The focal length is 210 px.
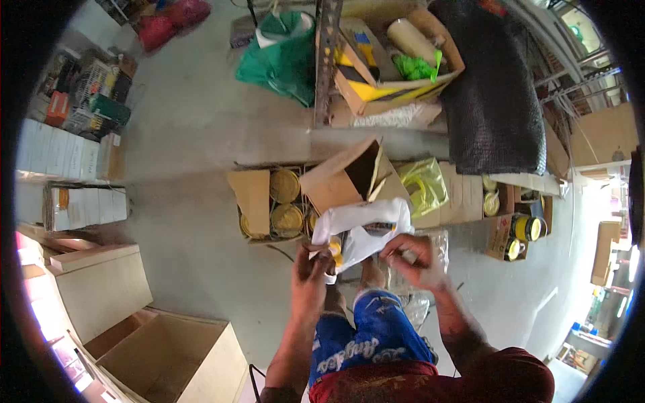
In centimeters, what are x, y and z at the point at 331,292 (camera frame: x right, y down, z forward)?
(0.1, 42.9, 87.7)

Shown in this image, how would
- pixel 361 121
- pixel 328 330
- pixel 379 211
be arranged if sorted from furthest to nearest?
1. pixel 361 121
2. pixel 328 330
3. pixel 379 211

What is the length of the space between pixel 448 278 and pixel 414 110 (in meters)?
0.754

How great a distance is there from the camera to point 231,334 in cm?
108.8

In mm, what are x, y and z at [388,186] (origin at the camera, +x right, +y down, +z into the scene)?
(219, -48, 773)

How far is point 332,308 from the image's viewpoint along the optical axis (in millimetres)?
735

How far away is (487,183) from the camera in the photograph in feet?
3.292

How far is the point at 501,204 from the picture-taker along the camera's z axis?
49.80 inches

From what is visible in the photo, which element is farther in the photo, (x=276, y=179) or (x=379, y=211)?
(x=276, y=179)

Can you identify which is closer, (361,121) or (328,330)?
(328,330)

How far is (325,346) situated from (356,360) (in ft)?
0.440

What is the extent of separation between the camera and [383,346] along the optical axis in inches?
17.20

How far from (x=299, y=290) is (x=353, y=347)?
32.9cm

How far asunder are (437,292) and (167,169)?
1417mm

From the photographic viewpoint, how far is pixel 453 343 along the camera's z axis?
30.6 centimetres

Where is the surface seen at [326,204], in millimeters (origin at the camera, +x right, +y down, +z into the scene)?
(-16, 22, 754)

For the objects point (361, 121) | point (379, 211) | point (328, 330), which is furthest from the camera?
point (361, 121)

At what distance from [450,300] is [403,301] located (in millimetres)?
759

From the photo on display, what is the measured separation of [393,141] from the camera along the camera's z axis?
1.014m

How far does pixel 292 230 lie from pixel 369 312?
0.551 m

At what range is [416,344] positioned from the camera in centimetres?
42.8

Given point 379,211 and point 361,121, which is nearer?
point 379,211

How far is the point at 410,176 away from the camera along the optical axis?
0.934 m
